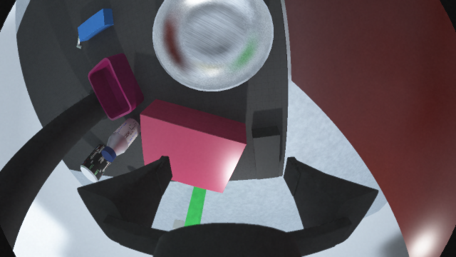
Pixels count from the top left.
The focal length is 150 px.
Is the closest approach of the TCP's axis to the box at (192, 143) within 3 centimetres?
no

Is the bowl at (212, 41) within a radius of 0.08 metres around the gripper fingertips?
no

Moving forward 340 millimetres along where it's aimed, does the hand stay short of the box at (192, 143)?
no

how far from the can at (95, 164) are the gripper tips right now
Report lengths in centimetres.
about 44.3 centimetres

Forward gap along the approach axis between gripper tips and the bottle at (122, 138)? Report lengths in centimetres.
about 13.3 centimetres

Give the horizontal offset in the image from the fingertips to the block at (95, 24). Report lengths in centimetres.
left: 26.2 centimetres

